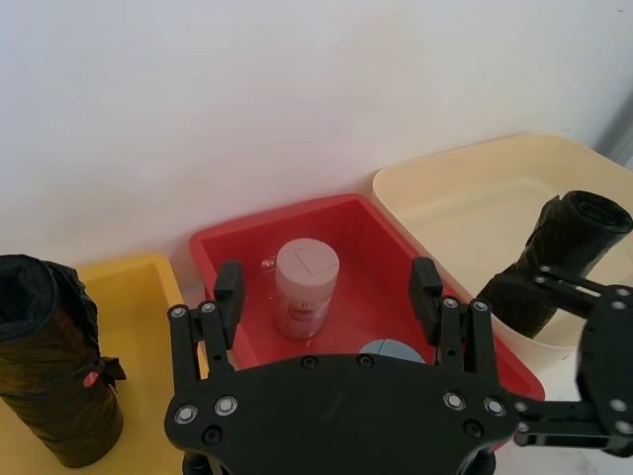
Question: The garbage bag at 584,223 — depth?
(A) 95.0 centimeters
(B) 13.5 centimeters
(C) 49.6 centimeters
(D) 25.9 centimeters
Answer: D

Question: Is the pink-lidded jar at 307,287 nearer than 18 centimeters to the camera or not?
(A) No
(B) Yes
Answer: A

Question: How far from the spot at 167,374 is the pink-lidded jar at 307,287?
(A) 4.1 centimeters
(B) 23.8 centimeters
(C) 13.2 centimeters
(D) 7.3 centimeters
Answer: C

Question: The lumpy black roll at 54,366 — depth?
(A) 8.5 centimeters
(B) 18.2 centimeters
Answer: B

Question: Is the spot at 41,101 more remote from the camera than the spot at 185,414?
(A) Yes
(B) No
Answer: A

Question: which of the spot at 72,375 and the spot at 172,131 does the camera see from farther away
(A) the spot at 72,375
(B) the spot at 172,131
Answer: B

Question: Is distance camera to the spot at 167,374 smaller than 70 centimeters?
(A) Yes
(B) No
Answer: A

